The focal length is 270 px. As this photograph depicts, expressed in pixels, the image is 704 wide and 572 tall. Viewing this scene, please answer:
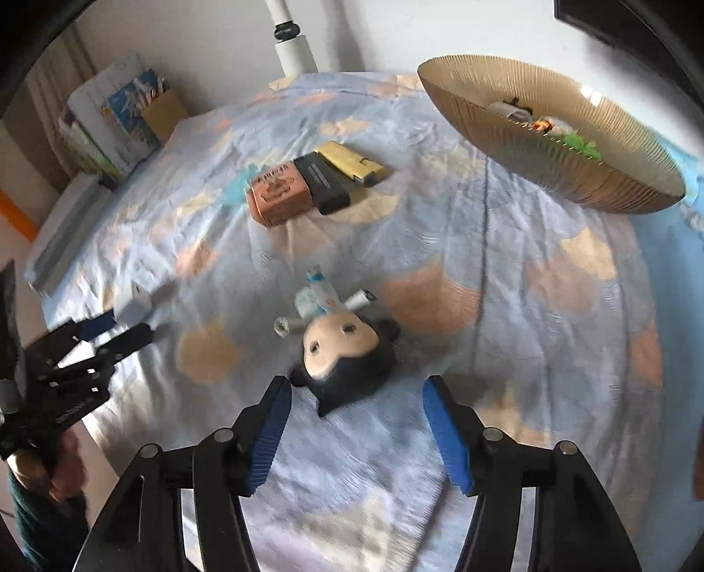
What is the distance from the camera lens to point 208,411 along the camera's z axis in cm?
13.3

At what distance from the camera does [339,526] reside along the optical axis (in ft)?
0.314

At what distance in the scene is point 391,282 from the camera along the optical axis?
0.485 feet

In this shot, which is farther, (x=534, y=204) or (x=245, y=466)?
(x=534, y=204)

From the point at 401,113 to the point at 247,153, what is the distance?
0.179 metres

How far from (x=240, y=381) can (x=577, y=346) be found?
18.8 centimetres

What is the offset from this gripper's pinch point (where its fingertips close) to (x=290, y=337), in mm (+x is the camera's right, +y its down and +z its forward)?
(-36, -22, 16)

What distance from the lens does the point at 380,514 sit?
9.6 centimetres

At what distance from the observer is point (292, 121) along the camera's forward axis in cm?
25.5

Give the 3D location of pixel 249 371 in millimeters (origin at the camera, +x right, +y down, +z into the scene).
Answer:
(-59, 33, 140)

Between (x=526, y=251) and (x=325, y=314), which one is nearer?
(x=325, y=314)

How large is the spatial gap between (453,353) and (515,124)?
4.94 inches

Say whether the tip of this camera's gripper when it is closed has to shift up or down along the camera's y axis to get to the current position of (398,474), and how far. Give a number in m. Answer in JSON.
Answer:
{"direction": "down", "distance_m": 0.035}

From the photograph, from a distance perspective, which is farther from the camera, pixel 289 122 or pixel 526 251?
pixel 289 122

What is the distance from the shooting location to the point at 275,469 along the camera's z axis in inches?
4.46

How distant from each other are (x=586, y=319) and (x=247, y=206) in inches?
10.35

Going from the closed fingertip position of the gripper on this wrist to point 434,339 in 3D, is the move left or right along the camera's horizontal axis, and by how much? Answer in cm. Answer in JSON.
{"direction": "right", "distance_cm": 3.8}

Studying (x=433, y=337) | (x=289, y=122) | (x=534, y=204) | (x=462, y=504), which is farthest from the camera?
(x=289, y=122)

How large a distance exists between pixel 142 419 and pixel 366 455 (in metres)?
0.159

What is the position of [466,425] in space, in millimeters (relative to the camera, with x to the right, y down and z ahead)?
(36, 37, 77)

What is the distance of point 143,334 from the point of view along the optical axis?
6.23 inches

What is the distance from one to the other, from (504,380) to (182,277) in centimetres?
23.3

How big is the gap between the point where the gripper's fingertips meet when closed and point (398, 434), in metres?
0.031

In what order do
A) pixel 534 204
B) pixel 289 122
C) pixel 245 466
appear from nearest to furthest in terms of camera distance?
pixel 245 466 → pixel 534 204 → pixel 289 122

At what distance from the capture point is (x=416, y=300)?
14.0 centimetres

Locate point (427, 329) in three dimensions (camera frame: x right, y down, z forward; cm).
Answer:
(3.7, 0.9, 13.2)

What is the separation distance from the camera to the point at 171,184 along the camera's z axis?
0.282 m
